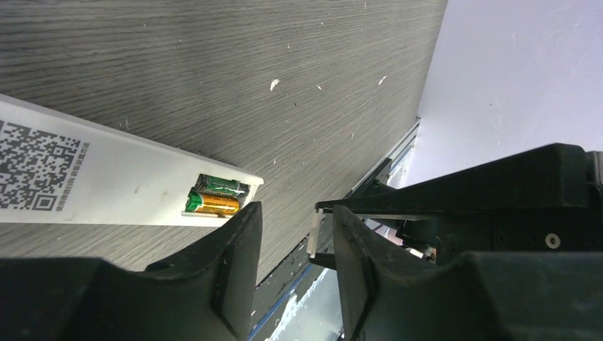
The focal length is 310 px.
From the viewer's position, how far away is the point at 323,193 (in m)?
0.359

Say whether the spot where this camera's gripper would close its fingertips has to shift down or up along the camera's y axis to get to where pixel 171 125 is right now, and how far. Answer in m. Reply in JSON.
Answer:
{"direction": "up", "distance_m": 0.041}

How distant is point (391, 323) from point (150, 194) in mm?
111

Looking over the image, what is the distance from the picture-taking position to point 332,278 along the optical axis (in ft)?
1.701

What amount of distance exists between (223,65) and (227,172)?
5.9 cm

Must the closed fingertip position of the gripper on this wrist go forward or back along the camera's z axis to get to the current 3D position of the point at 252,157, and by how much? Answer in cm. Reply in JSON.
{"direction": "forward", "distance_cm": 6.9}

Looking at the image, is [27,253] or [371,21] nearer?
[27,253]

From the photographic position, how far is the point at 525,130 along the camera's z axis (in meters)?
0.598

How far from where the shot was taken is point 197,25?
0.477 feet

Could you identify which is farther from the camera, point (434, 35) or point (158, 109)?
point (434, 35)

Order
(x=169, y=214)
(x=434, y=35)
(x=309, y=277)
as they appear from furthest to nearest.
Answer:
(x=434, y=35) > (x=309, y=277) > (x=169, y=214)

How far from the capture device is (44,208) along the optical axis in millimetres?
98

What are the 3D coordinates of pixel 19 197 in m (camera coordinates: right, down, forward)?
(-0.085, 0.008, 0.091)

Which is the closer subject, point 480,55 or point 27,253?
point 27,253

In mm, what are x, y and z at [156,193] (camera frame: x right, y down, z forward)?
(-63, 10, 133)

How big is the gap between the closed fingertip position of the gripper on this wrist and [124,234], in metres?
0.086

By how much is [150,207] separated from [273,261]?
7.64 inches

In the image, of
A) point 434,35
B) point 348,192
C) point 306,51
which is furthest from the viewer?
point 434,35

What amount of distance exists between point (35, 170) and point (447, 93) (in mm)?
694

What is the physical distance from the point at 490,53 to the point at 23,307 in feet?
2.316

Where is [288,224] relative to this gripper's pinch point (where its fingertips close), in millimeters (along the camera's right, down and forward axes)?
(-10, 34, 158)

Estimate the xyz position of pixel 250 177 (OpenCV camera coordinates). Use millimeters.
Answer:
(-31, 4, 190)

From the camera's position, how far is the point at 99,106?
0.121m

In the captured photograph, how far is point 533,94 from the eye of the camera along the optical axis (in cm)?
56.6

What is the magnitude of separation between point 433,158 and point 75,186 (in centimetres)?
73.8

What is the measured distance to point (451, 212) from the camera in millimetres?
135

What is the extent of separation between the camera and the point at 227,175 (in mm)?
170
